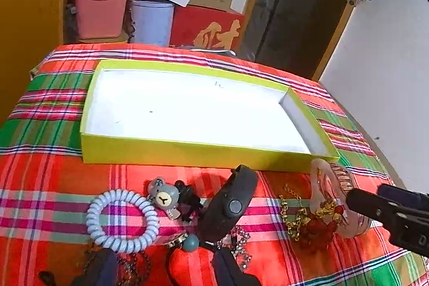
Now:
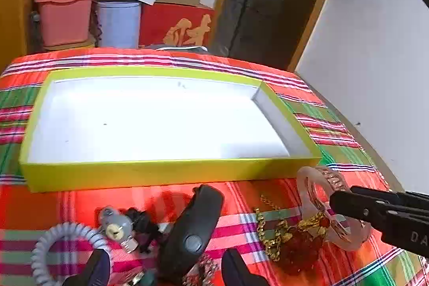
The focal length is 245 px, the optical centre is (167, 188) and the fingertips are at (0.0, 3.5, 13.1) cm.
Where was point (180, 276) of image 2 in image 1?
[214, 243]
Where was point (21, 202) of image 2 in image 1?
[74, 170]
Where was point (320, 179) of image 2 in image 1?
[329, 170]
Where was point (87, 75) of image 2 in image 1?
[133, 67]
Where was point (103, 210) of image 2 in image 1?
[154, 180]
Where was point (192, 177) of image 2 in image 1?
[226, 163]
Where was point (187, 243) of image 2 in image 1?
[230, 206]
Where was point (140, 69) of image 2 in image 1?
[180, 66]
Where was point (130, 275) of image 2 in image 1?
[174, 237]
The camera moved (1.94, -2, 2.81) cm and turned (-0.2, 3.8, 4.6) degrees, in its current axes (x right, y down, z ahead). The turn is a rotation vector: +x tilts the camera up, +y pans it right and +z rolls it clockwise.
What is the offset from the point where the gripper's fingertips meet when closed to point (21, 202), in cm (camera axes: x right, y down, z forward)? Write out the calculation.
Same point in image 1: (74, 170)
Lens distortion: too large to triangulate
Depth by eye: about 16.5 cm
Right of the camera: about -11.3 cm
Down from the camera: about 1.0 cm
From the fingertips = (right, down, depth) - fingertips = (-11.3, 1.0, 16.5) - (0.0, 3.5, 13.1) = (-11.3, -2.5, 3.4) cm
Between the fingers? no
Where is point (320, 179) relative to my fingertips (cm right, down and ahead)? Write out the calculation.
Same point in image 1: (329, 170)
Lens distortion: too large to triangulate
Depth by eye: about 17.4 cm
Right of the camera: about 12.6 cm
Down from the camera: about -0.8 cm
From the fingertips = (right, down, depth) - fingertips = (12.6, -0.8, 17.4) - (0.0, 3.5, 13.1) = (12.6, -4.3, 4.3) cm
Between the fingers? no
